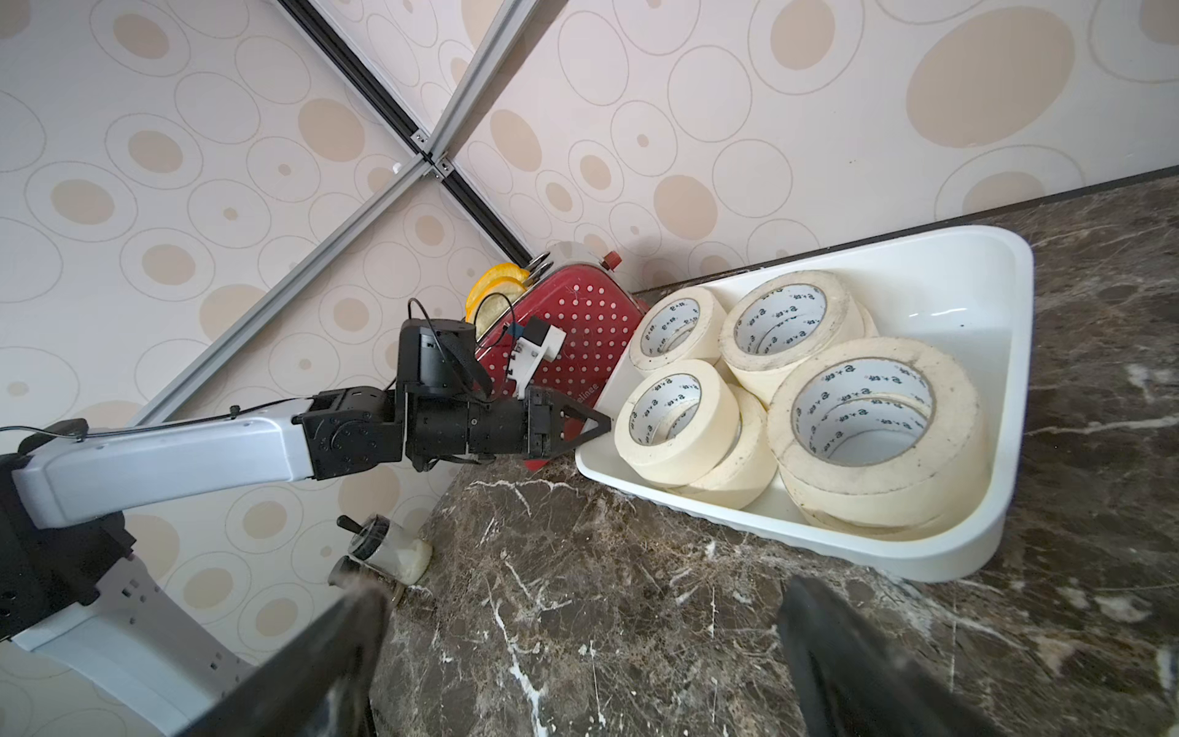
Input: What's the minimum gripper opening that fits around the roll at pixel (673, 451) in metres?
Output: About 0.109 m
